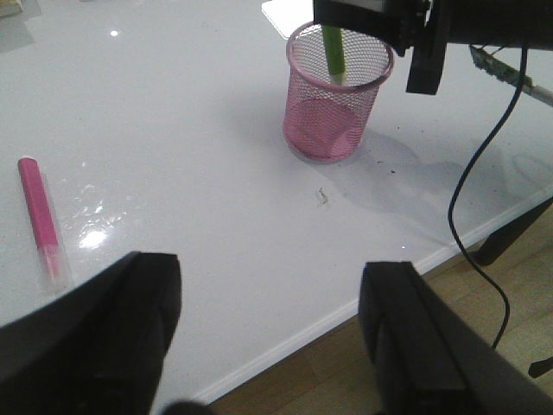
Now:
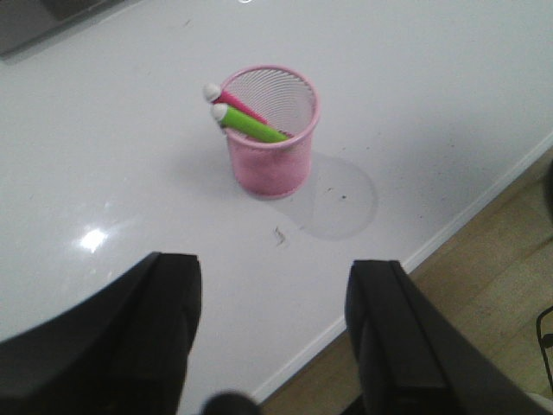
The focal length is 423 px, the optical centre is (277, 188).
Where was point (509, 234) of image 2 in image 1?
[524, 288]
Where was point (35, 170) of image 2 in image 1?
[86, 97]
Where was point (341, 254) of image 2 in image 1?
[383, 226]
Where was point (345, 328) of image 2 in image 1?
hidden
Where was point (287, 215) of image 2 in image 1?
[332, 179]
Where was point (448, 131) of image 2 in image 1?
[505, 130]
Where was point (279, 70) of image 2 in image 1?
hidden
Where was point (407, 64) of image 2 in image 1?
[468, 64]
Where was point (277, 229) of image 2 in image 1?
[321, 190]
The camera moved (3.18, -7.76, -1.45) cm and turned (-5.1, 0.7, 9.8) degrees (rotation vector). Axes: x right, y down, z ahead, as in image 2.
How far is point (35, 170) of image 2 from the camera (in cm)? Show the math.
In image 1: (86, 97)
Lens distortion: small
Corrected for the turn = (86, 97) rotated by (5.1, -0.7, -9.8) degrees = (60, 92)
Shift in y = 92 - 170 = -78 px
Pixels from centre = 92 - 188 = -96 px
Depth = (focal length × move down - pixels from centre × move ahead) / shift = (423 × (-7.76) - (-96) × (-1.45)) / (-78) = (-3282.48 - 139.2) / (-78) = -3421.68 / (-78) = 43.9 cm
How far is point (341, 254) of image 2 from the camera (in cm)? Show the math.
In image 1: (383, 226)
Lens distortion: small
Corrected for the turn = (383, 226) rotated by (5.1, -0.7, -9.8) degrees = (379, 170)
Shift in y = 170 - 254 = -84 px
Pixels from centre = 170 - 188 = -18 px
Depth = (focal length × move down - pixels from centre × move ahead) / shift = (423 × (-7.76) - (-18) × (-1.45)) / (-84) = (-3282.48 - 26.1) / (-84) = -3308.58 / (-84) = 39.4 cm
